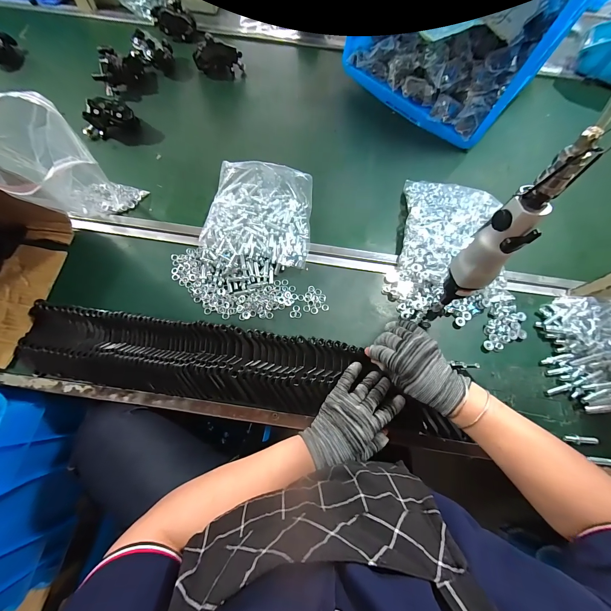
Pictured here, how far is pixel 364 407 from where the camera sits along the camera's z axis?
0.391 meters

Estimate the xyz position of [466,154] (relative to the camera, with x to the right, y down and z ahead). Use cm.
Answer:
(37.1, -34.7, 64.1)

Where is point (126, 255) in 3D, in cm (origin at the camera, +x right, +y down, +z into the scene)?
(-33.5, -9.3, 52.1)

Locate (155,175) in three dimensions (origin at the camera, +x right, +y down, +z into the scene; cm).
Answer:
(-31.5, -27.4, 58.6)

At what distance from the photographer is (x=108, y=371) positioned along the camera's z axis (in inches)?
16.85

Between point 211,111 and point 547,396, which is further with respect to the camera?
point 211,111

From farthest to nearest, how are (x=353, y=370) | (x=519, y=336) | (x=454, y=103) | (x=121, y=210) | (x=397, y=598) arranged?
(x=454, y=103) > (x=121, y=210) > (x=519, y=336) > (x=353, y=370) > (x=397, y=598)

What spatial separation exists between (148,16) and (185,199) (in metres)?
0.659

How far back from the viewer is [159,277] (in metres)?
0.504

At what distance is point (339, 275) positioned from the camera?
51.9 cm

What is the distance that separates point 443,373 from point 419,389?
38 millimetres

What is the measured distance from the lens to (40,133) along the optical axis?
383mm

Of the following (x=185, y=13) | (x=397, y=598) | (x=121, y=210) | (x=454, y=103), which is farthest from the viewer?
(x=185, y=13)

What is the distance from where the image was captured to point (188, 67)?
0.714m

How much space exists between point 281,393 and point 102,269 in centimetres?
39.7

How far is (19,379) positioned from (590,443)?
894mm

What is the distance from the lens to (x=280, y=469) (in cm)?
35.7

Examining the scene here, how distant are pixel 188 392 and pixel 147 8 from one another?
41.40 inches

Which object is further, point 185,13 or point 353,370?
point 185,13

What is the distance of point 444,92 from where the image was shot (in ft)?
2.045

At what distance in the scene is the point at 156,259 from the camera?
515 mm

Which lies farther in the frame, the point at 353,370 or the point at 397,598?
the point at 353,370

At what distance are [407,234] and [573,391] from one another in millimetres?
370
